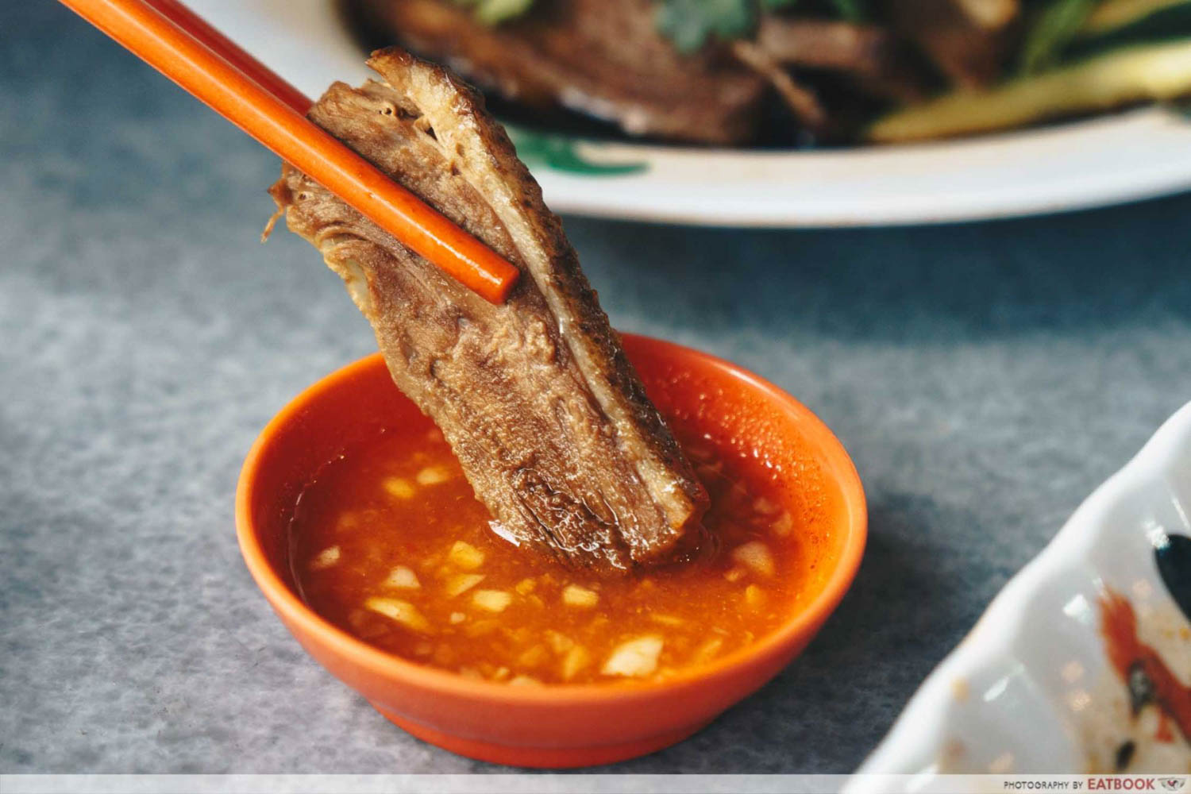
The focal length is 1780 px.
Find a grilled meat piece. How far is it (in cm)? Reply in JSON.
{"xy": [502, 356], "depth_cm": 23.7}
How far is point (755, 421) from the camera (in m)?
0.262
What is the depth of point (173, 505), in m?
0.280
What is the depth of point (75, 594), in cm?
25.8
